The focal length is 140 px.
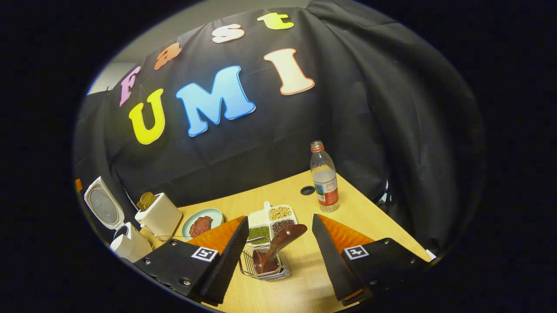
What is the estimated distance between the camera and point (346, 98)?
0.53 m

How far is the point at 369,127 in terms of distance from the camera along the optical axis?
21.09 inches

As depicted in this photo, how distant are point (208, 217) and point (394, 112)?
86.4cm

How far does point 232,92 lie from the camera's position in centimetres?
51.8

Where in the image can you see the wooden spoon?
(278, 243)

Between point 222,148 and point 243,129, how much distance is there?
0.451 feet

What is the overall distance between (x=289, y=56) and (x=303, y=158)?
0.57 metres

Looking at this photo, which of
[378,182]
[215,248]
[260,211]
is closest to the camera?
[215,248]

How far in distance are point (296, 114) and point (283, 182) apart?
32.9cm

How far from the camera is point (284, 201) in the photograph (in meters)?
0.44

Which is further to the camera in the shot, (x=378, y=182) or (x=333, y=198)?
(x=378, y=182)

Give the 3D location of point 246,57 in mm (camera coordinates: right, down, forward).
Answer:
(-154, -543, 475)

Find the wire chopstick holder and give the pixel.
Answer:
[264,270]

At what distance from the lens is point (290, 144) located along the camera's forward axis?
1.986 ft

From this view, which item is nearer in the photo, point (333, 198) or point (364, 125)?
point (333, 198)

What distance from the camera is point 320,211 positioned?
0.35m

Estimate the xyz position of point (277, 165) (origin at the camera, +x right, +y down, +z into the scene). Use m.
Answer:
(-0.009, 0.036, 0.628)

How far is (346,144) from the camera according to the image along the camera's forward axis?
58.9 centimetres

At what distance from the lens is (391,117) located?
40.7 centimetres
